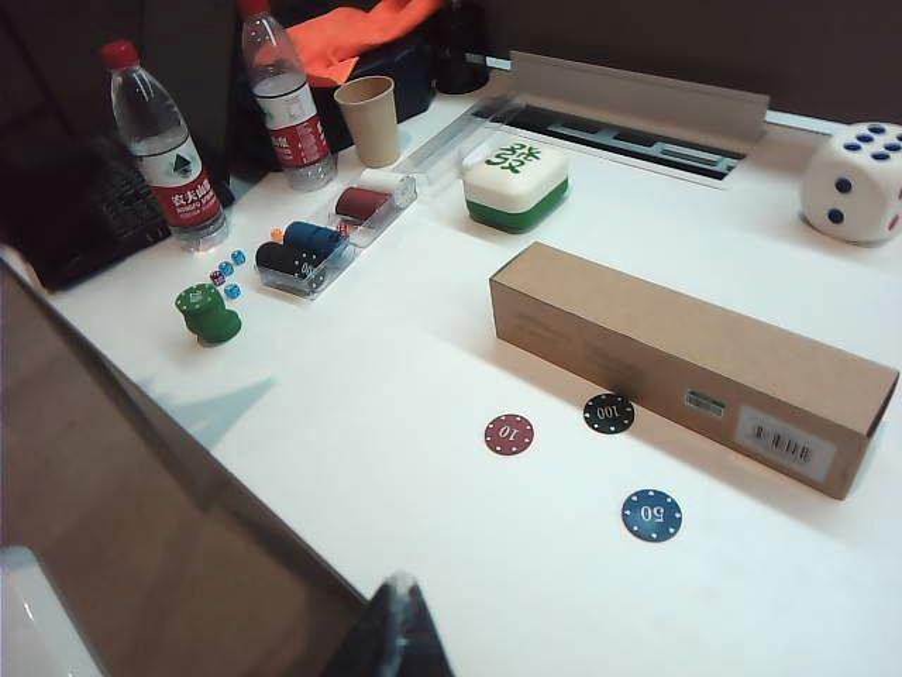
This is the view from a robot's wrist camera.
Distance the end effector must still advance to draw even with the long brown cardboard box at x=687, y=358? A rough figure will do.
31 cm

How much lateral travel brings the tool tip in line with the long brown cardboard box? A rough figure will do.
16 cm right

